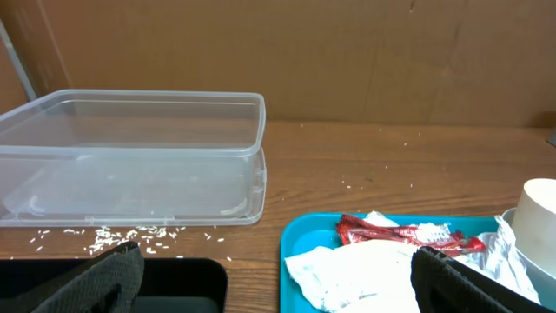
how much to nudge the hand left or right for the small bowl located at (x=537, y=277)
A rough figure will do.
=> 22 cm to the right to line up with the small bowl.
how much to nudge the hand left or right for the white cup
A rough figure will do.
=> 23 cm to the right to line up with the white cup.
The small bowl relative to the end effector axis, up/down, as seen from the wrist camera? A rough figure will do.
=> I'd say 13 cm down.
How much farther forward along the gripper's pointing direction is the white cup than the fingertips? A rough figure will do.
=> About 13 cm.
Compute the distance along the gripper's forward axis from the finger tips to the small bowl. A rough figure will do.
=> I'd say 10 cm.
